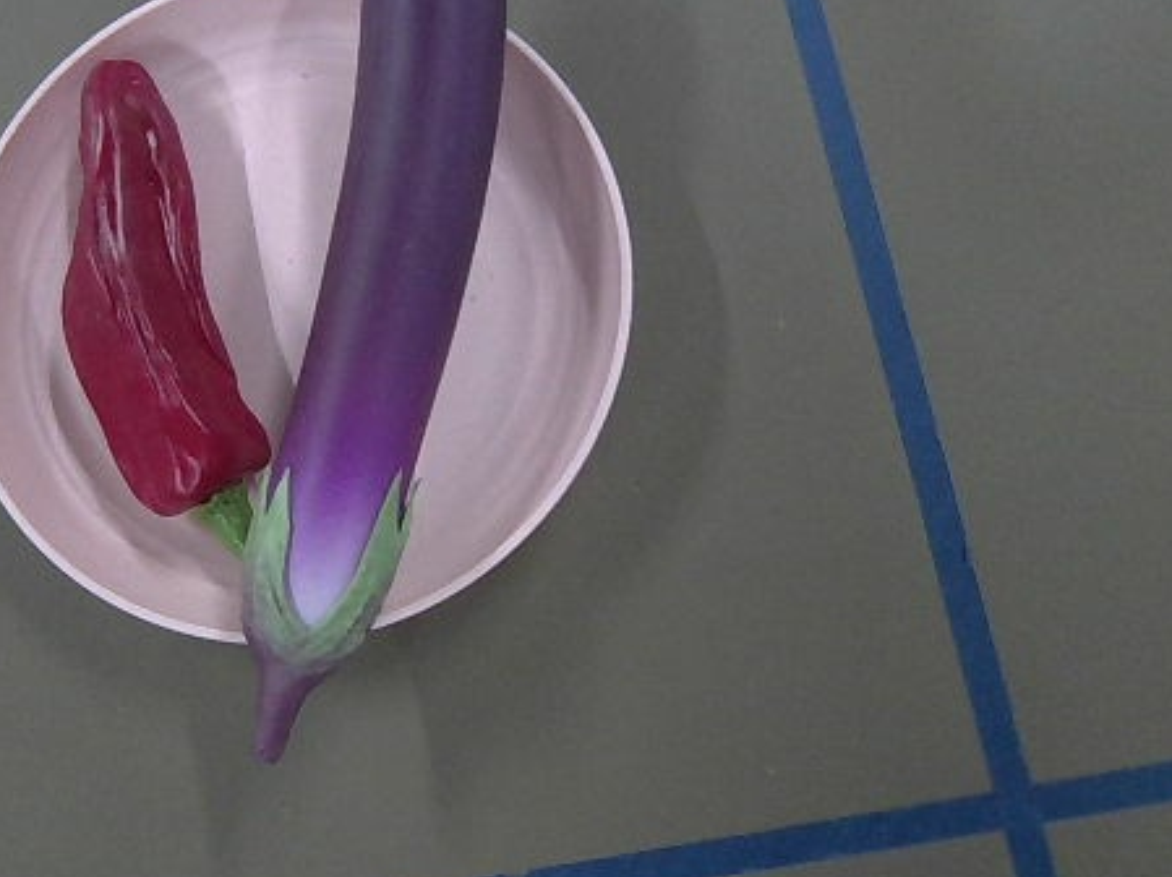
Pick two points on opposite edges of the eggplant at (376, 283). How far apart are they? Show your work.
True size ≈ 3.7 cm
Edges: (324, 273), (462, 301)
Size in the image = √((462 - 324)² + (301 - 273)²) = 141 px
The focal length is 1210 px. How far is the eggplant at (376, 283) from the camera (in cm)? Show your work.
Distance = focal length × true size / size in the image = 1210 × 3.7 / 141 = 31.8 cm
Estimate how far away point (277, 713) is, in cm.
30.5
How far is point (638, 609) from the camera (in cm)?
34.5
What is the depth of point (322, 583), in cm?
29.7
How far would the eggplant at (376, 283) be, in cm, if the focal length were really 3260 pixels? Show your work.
Distance = focal length × true size / size in the image = 3260 × 3.7 / 141 = 85.5 cm
